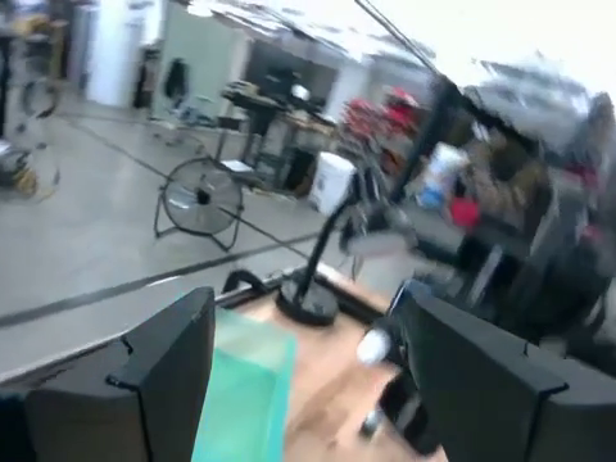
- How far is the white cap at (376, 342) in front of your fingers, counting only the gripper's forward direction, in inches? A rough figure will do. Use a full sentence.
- Only counting the approach direction, the white cap at (376, 342) is forward of the fingertip plane by 6 in.
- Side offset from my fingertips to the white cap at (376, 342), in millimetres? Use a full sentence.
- The side-to-side move that centers the gripper on the white cap at (376, 342) is 60 mm to the right.
